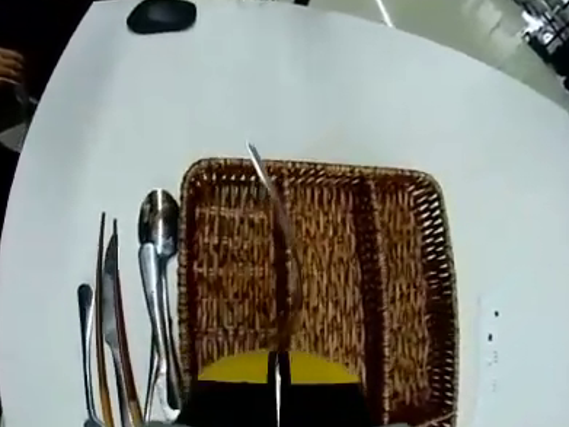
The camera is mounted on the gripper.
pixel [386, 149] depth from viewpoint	36 centimeters
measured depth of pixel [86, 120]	29 centimeters
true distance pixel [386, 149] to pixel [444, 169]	9 centimeters
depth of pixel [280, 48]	37 centimeters
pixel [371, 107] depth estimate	37 centimeters
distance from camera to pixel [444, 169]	37 centimeters
